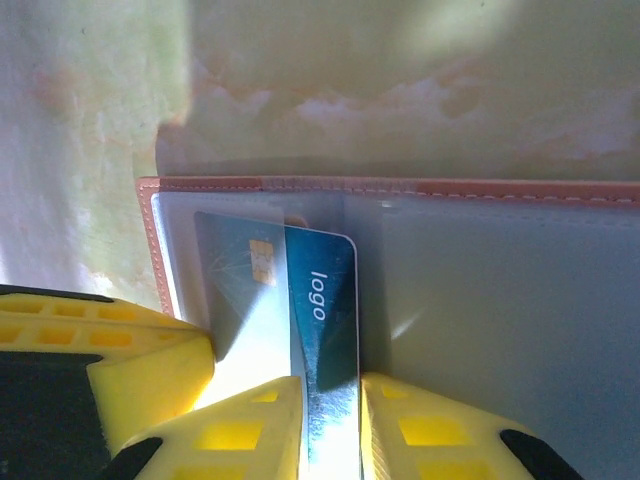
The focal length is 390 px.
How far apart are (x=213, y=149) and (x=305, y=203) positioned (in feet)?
0.13

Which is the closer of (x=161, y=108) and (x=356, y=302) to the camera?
(x=356, y=302)

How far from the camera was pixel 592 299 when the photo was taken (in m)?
0.06

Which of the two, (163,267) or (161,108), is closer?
(161,108)

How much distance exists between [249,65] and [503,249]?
73 mm

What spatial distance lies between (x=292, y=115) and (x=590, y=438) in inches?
3.53

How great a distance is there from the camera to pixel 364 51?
7.8 centimetres

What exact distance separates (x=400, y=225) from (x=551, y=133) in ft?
0.10

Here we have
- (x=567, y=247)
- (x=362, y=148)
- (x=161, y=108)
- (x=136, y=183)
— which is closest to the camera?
(x=567, y=247)

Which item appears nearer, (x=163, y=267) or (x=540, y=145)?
(x=540, y=145)

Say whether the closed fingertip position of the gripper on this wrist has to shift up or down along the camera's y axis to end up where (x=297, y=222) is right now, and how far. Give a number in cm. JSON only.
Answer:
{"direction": "up", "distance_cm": 4.1}

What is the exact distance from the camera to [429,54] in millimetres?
71

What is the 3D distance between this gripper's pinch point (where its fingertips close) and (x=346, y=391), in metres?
0.004

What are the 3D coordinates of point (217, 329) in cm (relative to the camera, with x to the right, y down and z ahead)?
(-3.3, 2.8, 12.1)

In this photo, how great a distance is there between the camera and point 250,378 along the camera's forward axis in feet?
0.39

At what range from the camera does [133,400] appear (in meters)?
0.09

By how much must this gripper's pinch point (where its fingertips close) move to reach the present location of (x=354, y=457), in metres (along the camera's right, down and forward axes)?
(0.006, 0.020, 0.007)

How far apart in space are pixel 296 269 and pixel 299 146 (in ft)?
0.10

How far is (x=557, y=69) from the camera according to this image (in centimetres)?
6.0

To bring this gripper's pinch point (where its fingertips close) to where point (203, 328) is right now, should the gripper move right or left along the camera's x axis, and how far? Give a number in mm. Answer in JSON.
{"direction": "left", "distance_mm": 41}

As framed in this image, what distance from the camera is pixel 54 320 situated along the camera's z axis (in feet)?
0.34

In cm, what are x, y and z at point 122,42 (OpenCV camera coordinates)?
(-6.6, -6.5, 12.6)

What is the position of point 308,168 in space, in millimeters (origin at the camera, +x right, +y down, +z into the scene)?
(-3, -17, 94)

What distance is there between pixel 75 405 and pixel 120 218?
0.304 ft

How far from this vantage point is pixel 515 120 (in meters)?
0.07

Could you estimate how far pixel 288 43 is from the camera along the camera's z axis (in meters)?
0.09

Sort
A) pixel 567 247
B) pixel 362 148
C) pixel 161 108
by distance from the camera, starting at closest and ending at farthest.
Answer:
1. pixel 567 247
2. pixel 362 148
3. pixel 161 108
